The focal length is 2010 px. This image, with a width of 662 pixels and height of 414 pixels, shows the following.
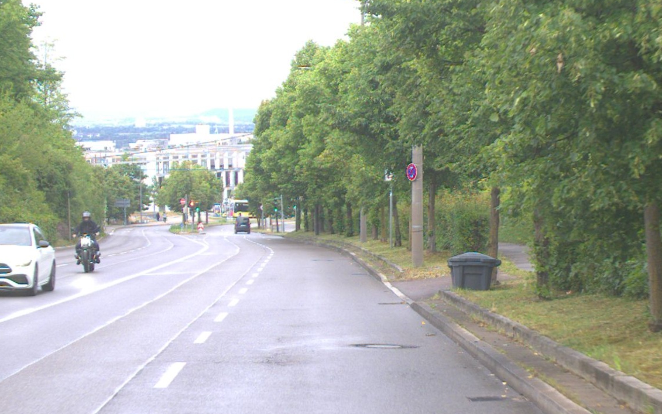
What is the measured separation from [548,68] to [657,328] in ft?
13.9

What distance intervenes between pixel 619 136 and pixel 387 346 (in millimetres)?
7173

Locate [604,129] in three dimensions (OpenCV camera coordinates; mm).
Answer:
(2428, -680, 17830)

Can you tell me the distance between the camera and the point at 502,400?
1740 centimetres

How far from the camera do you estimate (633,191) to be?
18.0m

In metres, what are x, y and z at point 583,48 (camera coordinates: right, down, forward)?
(2.19, -1.36, 17.45)

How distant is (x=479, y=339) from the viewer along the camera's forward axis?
80.2 ft

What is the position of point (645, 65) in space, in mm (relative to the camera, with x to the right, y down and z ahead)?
(3124, -1392, 19962)

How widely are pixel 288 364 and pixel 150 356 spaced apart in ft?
6.22

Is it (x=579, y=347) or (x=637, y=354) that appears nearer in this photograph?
(x=637, y=354)

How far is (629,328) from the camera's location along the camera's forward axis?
21.2 metres

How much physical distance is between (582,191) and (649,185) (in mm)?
599

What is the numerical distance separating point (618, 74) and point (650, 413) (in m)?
4.06

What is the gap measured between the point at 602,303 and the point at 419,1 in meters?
5.03

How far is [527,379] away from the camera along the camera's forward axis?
1896 centimetres

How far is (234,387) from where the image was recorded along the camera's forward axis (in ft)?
60.4

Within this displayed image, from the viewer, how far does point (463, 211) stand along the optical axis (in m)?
53.8

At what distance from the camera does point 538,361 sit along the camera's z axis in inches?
786

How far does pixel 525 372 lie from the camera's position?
63.0ft
